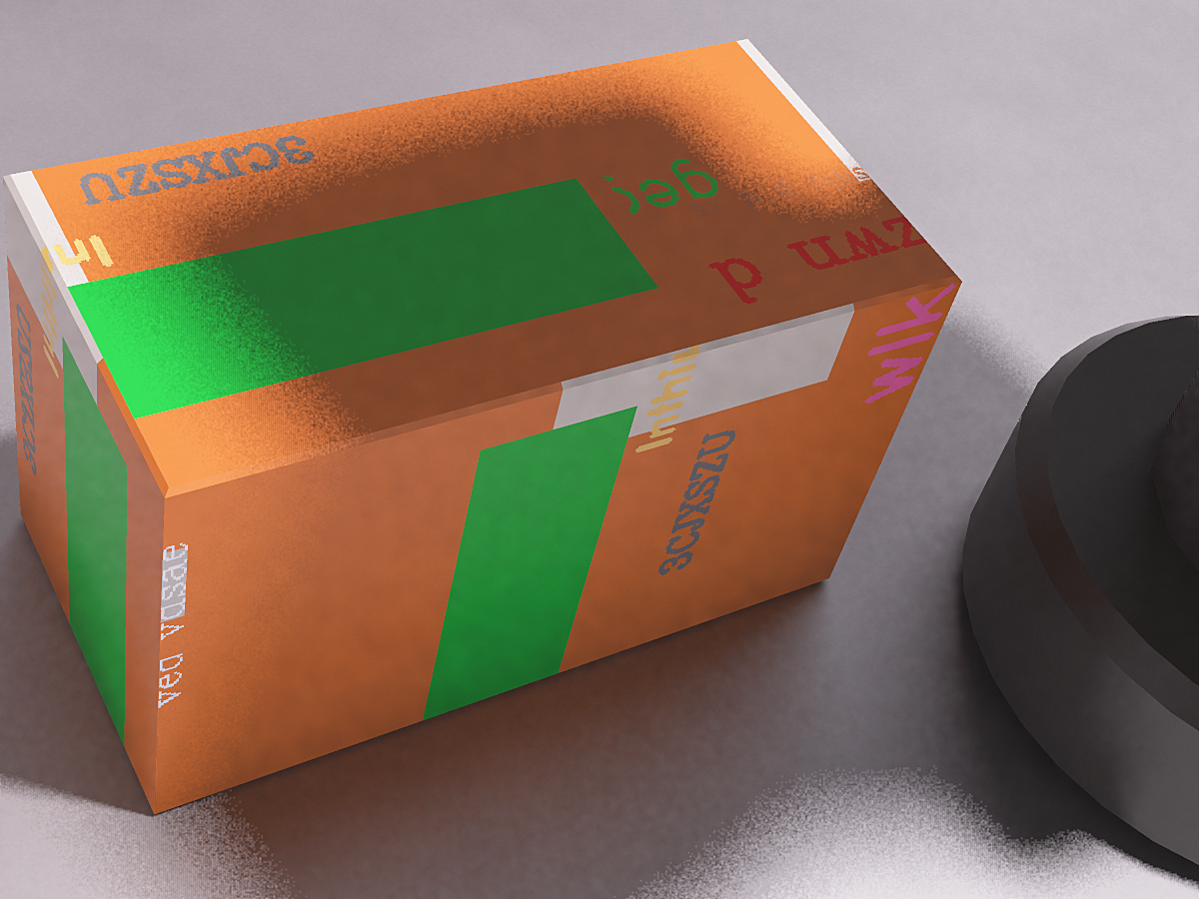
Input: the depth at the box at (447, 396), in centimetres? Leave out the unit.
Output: 24.3
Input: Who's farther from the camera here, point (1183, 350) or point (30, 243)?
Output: point (1183, 350)
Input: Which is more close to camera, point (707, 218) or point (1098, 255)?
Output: point (707, 218)
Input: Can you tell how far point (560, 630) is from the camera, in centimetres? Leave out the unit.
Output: 29.7
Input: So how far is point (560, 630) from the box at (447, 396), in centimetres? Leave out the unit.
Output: 6.6
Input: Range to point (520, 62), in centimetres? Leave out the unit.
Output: 41.8
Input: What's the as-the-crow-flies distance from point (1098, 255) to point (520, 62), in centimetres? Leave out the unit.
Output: 13.4
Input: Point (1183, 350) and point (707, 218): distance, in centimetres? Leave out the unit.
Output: 10.9
